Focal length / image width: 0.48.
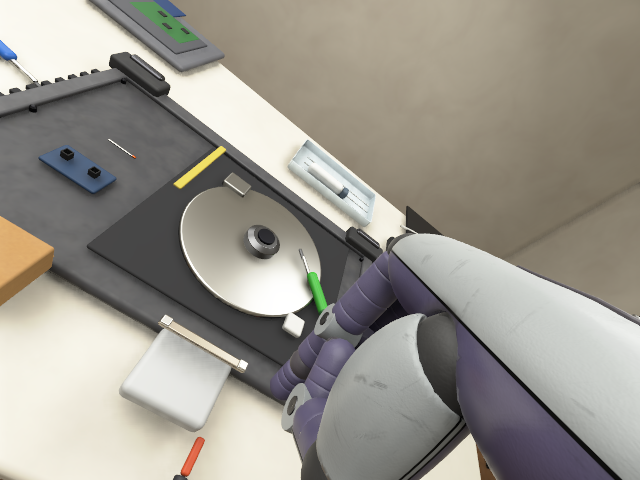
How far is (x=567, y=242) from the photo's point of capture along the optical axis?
8.524 ft

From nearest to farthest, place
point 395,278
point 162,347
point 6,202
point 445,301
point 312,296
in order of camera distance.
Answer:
1. point 445,301
2. point 395,278
3. point 162,347
4. point 6,202
5. point 312,296

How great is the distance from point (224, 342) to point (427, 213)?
2.687 meters

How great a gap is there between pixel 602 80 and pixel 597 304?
9.524 feet

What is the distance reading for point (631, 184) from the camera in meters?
2.428

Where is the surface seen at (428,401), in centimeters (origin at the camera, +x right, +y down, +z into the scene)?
(2.4, 3.6, 7.2)

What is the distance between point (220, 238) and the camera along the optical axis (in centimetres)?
65.2

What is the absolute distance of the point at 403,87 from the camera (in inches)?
93.50

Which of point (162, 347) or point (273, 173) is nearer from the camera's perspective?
point (162, 347)

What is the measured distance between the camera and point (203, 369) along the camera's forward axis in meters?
0.464

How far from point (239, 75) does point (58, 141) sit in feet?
7.561

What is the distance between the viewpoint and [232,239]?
2.197ft

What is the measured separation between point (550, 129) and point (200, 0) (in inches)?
106.42

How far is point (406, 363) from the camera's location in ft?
0.249

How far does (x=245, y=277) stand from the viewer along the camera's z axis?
24.95 inches

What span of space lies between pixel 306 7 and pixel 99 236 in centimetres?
234.0

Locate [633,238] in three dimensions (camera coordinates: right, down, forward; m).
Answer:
(2.140, -0.010, 2.193)

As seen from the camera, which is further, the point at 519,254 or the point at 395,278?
the point at 519,254

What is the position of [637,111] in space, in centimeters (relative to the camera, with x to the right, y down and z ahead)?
(212.9, -86.2, 215.4)

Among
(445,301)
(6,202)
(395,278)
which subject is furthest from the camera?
(6,202)

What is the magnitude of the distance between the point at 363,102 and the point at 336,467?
268.6 cm

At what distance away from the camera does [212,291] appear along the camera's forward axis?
1.885 ft

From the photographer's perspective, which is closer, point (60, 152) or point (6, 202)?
point (6, 202)
